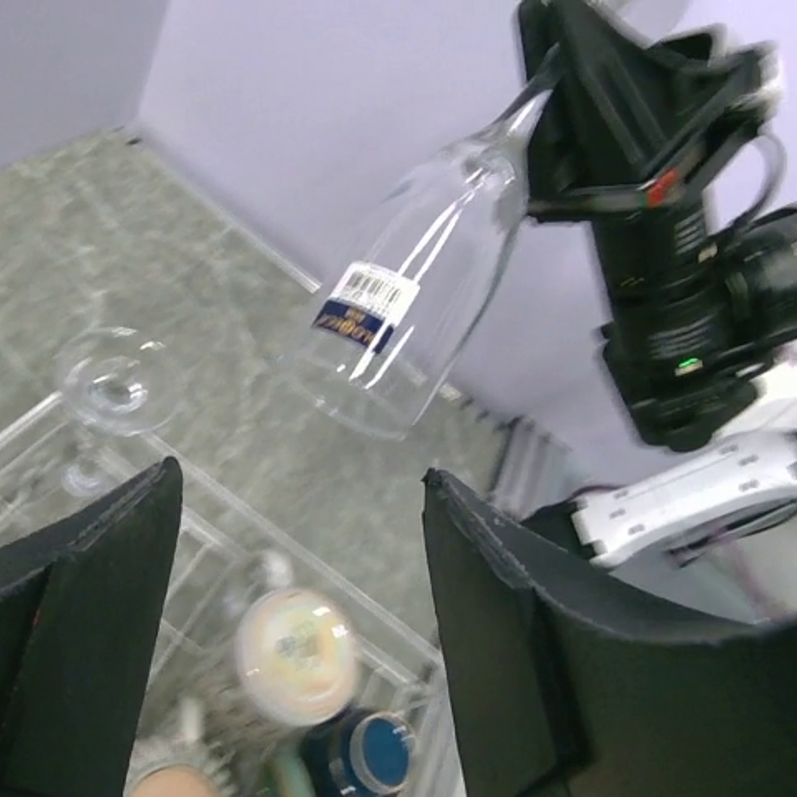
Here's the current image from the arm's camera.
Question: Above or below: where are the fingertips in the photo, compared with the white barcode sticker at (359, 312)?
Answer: Below

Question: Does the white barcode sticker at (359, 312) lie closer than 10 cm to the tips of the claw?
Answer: Yep

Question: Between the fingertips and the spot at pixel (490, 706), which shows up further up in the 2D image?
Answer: The fingertips

